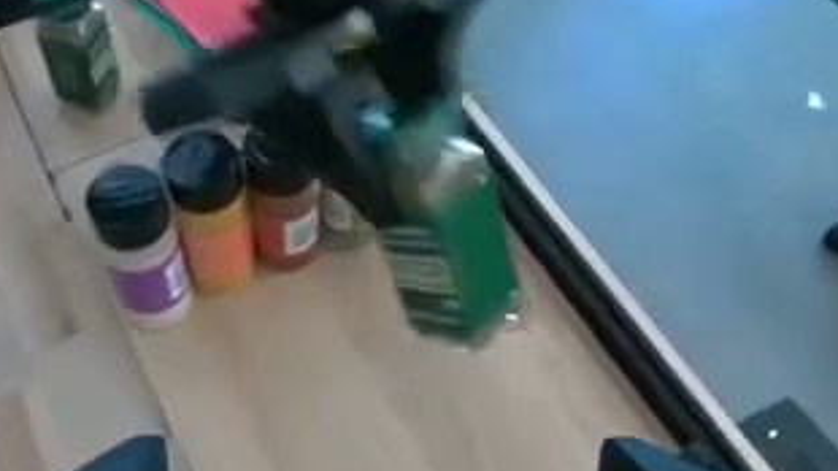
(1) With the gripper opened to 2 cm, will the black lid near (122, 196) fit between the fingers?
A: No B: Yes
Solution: A
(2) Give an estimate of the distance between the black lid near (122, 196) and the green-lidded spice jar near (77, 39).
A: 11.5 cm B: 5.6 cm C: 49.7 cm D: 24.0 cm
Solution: D
